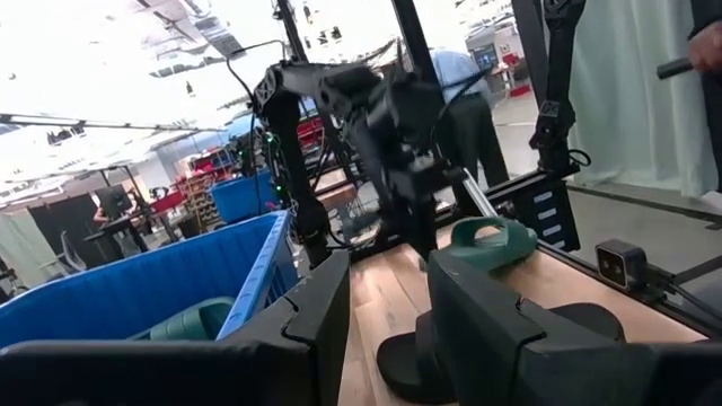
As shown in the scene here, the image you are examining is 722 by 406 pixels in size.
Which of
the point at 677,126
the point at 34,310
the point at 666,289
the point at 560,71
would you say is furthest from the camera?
the point at 677,126

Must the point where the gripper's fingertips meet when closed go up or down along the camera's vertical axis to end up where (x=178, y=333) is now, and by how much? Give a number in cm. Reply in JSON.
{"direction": "down", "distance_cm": 17.3}

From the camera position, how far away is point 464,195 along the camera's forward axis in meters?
0.85

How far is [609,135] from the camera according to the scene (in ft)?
9.97

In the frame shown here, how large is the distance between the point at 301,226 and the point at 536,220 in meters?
0.56

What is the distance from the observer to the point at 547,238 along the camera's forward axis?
2.956 ft

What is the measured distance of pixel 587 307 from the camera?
15.65 inches

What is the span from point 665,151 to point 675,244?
0.90 meters

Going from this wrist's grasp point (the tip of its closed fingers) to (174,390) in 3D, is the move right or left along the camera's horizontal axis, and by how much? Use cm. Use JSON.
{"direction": "left", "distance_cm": 2.8}

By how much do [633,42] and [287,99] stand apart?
280.9 cm

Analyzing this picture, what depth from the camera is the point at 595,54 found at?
112.43 inches

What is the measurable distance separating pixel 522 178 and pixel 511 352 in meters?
0.93

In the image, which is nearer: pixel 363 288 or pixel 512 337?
pixel 512 337

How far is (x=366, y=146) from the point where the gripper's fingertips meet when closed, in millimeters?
397

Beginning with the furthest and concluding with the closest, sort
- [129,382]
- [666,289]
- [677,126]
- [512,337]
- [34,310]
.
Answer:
[677,126]
[34,310]
[666,289]
[512,337]
[129,382]

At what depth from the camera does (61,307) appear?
58.6 centimetres

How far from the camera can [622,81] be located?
274.1 cm

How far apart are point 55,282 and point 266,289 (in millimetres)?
471

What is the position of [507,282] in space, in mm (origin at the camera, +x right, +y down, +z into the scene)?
(219, 117, 557)

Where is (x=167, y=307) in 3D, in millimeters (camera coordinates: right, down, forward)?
(-329, 170, 609)

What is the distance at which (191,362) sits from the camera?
3.4cm

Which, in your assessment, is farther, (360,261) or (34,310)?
(360,261)

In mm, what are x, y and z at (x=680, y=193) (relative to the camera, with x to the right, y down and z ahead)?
(2174, -87, 2475)

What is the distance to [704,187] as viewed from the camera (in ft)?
7.39

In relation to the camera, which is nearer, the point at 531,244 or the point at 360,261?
the point at 531,244

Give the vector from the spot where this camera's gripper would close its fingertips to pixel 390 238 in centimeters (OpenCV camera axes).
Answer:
(5.4, 5.8, 75.9)

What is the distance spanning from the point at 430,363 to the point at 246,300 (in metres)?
0.22
